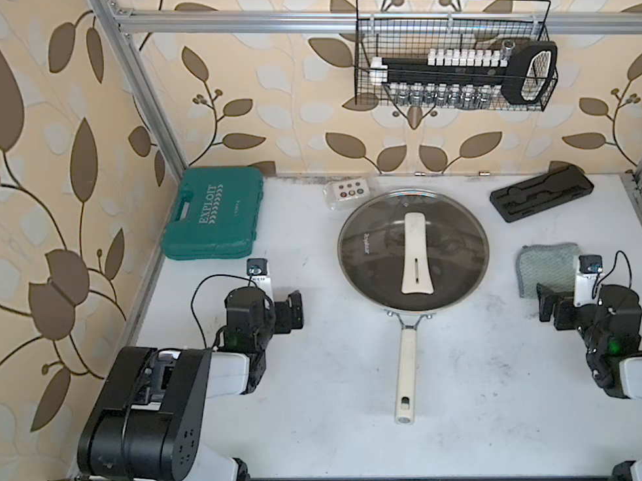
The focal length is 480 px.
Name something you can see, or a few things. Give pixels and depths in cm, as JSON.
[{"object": "green plastic tool case", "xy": [219, 210], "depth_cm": 109.2}, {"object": "cream frying pan dark interior", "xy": [409, 309], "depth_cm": 88.0}, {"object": "black white socket set holder", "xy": [444, 79], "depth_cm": 86.9}]
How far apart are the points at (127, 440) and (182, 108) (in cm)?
84.9
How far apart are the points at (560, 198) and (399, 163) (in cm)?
40.6
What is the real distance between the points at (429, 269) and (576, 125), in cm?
55.2
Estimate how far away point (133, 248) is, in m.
1.013
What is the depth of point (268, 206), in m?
1.196
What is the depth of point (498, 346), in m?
0.946
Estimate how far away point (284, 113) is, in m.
1.117
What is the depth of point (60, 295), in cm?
81.3
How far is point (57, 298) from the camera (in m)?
0.813
